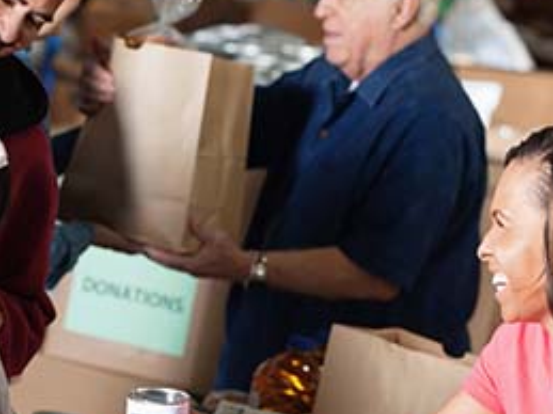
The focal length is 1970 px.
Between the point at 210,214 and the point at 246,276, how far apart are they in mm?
208

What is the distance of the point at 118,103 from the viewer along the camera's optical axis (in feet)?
10.4

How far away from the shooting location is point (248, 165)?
3.75 metres

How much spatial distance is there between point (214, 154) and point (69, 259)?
0.31 metres

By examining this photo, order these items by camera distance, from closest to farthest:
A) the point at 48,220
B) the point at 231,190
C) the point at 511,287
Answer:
the point at 511,287 < the point at 48,220 < the point at 231,190

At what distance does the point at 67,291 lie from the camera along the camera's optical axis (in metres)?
3.73

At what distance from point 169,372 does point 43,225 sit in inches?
39.3

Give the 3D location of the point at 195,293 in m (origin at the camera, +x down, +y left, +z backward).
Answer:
(0.16, 0.15, -3.70)

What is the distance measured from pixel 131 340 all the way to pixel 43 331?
2.88 ft

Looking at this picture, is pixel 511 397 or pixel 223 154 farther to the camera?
pixel 223 154

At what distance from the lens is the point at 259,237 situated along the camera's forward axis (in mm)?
3827

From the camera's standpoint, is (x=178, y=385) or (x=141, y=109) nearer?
(x=141, y=109)

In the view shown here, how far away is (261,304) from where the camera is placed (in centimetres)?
368

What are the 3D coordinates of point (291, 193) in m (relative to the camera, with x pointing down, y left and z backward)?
(-0.03, -0.03, -3.70)

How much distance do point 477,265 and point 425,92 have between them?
15.3 inches

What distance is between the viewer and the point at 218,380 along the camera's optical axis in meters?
3.76

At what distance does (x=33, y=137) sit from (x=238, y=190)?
648 mm

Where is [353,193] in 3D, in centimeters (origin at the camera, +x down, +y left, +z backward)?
(-3, -14, -361)

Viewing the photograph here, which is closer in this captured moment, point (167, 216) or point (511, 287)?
point (511, 287)

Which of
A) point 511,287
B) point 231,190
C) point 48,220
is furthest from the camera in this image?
point 231,190

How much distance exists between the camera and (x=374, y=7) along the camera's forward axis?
142 inches

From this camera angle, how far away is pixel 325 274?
353 cm

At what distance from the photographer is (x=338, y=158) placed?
3614mm
